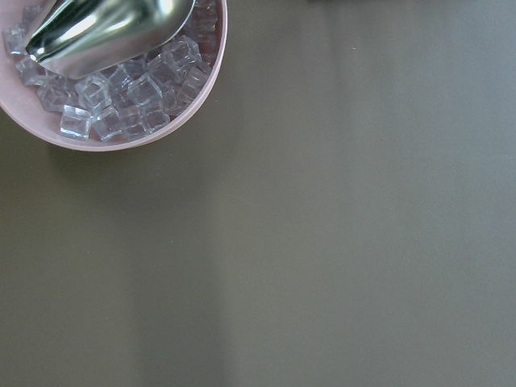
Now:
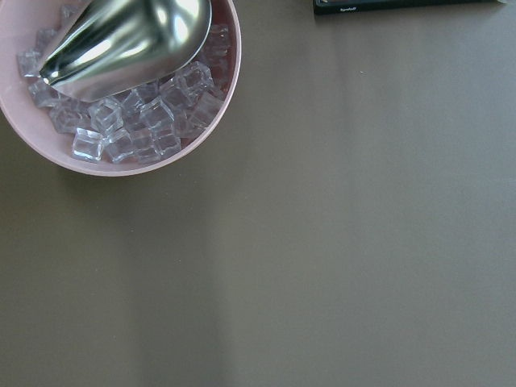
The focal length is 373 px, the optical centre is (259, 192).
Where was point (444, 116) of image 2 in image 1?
[438, 92]
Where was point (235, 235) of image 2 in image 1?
[227, 215]
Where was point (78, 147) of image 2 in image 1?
[66, 124]
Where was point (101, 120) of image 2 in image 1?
[89, 97]
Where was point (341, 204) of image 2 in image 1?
[334, 182]
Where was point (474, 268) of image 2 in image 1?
[469, 246]
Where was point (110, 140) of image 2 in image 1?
[98, 118]
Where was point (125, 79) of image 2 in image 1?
[111, 54]
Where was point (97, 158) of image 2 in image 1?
[86, 136]
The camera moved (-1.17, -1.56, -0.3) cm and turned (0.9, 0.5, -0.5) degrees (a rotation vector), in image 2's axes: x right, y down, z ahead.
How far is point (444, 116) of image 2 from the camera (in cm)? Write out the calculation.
Match in image 1: (438, 92)
Lens distortion: small
Corrected for the turn = (438, 92) rotated by (-0.9, -0.5, 0.5) degrees = (434, 100)
Shift in y = 100 - 116 = -16 px
Pixels from centre = 100 - 192 = -92 px
Depth = (focal length · move down - pixels from centre · move ahead) / shift = (373 · (-1.56) - (-92) · (-0.3)) / (-16) = (-581.88 - 27.6) / (-16) = -609.48 / (-16) = 38.1 cm
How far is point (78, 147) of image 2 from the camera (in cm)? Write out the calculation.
Match in image 1: (66, 124)
Lens distortion: small
Corrected for the turn = (66, 124) rotated by (-0.9, -0.5, 0.5) degrees = (63, 128)
Shift in y = 128 - 147 = -19 px
Pixels from centre = 128 - 192 = -64 px
Depth = (focal length · move down - pixels from centre · move ahead) / shift = (373 · (-1.56) - (-64) · (-0.3)) / (-19) = (-581.88 - 19.2) / (-19) = -601.08 / (-19) = 31.6 cm
